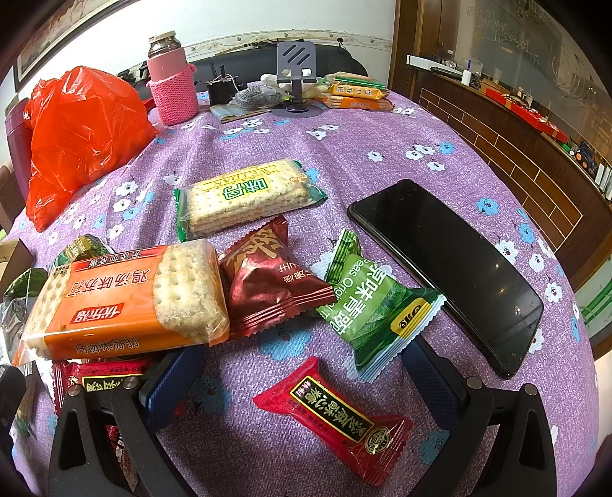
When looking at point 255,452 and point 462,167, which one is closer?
point 255,452

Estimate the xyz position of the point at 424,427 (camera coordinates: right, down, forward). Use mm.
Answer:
(60, 80, 82)

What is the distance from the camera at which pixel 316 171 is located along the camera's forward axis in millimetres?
194

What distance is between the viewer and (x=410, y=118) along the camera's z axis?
0.29m

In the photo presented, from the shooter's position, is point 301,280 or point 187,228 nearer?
point 301,280

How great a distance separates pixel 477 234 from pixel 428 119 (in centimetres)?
25.4

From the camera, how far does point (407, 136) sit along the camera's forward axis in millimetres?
248

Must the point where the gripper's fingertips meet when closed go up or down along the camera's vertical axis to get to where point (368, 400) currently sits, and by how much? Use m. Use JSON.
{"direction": "down", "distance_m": 0.028}

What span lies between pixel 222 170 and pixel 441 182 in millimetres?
216

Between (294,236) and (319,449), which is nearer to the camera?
(319,449)

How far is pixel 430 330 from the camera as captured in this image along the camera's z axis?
0.373 ft

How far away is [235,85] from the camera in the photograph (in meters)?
0.34

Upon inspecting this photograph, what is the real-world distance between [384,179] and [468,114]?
2.874ft

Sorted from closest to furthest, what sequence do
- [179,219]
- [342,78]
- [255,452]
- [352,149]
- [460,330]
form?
[255,452]
[460,330]
[179,219]
[352,149]
[342,78]

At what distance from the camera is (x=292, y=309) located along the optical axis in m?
0.10

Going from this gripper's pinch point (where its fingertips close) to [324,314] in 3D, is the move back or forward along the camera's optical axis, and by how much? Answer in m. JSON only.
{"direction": "back", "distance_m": 0.027}

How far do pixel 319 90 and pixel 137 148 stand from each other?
0.32 metres

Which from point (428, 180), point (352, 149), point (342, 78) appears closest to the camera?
point (428, 180)

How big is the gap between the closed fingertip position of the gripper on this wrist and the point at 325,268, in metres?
0.04

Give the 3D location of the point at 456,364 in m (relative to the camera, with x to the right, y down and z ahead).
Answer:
(0.083, 0.055, 0.099)

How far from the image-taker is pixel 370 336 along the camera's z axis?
92 mm

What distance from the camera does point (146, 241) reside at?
0.492 feet

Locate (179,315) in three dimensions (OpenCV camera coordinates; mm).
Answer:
(-46, 20, 79)

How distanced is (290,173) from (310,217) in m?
0.04

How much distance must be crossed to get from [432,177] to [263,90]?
28.7 centimetres

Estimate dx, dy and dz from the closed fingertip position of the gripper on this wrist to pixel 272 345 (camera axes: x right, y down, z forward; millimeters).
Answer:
(-16, 5, -16)

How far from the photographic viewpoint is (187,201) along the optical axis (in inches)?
6.06
